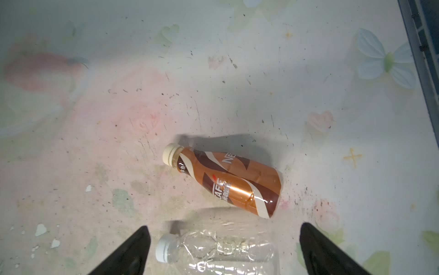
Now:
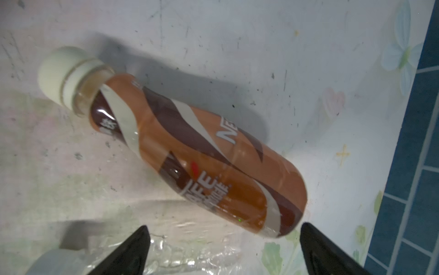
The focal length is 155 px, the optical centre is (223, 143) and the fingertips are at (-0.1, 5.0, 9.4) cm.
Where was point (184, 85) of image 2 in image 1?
[213, 143]
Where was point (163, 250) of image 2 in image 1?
[217, 240]
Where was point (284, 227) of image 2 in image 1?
[267, 203]
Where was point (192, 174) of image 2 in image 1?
[214, 180]
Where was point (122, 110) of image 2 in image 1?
[186, 161]
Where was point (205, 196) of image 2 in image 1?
[222, 191]
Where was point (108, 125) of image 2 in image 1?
[183, 168]
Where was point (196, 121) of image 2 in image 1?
[213, 157]
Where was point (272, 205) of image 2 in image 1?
[255, 190]
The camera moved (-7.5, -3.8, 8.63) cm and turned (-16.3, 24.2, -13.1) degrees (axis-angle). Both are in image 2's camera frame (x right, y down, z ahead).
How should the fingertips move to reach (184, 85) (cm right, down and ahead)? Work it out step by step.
Same point in image 1: (213, 143)
Lens distortion: small
Corrected for the turn = (213, 143) rotated by (16.3, -24.2, 13.1) degrees = (145, 83)
Disparity in x = 145 - 184 = -39 px
Pixels from centre = 145 - 223 = -78 px
Depth = (focal length * move right - pixels from centre * move ahead) / disparity = (155 * (-7.5) - (-78) * 8.63) / (-39) = (-1162.5 - (-673.14)) / (-39) = -489.36 / (-39) = 12.5 cm
Right of the camera: about -3.1 cm
Down from the camera: about -4.4 cm
From the fingertips = (right, down, depth) - fingertips = (-3.1, -4.4, 12.5) - (-0.1, 5.0, 9.4) = (-3.0, -9.4, 3.1) cm
Between the fingers? no
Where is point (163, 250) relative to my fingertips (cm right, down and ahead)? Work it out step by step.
Same point in image 1: (217, 240)
Lens distortion: small
Corrected for the turn = (217, 240) rotated by (16.3, -24.2, 13.1) degrees = (133, 184)
Disparity in y = 184 - 250 = -66 px
Pixels from centre = 184 - 143 = 41 px
Depth = (focal length * move down - pixels from centre * move ahead) / disparity = (155 * (-3.8) - 41 * 8.63) / (-66) = (-589 - 353.83) / (-66) = -942.83 / (-66) = 14.3 cm
Right of the camera: about -5.5 cm
Down from the camera: about 9.2 cm
From the fingertips = (right, down, depth) - fingertips = (-5.5, 9.2, 14.3) - (-0.1, 5.0, 9.4) = (-5.4, 4.2, 4.9) cm
Between the fingers? no
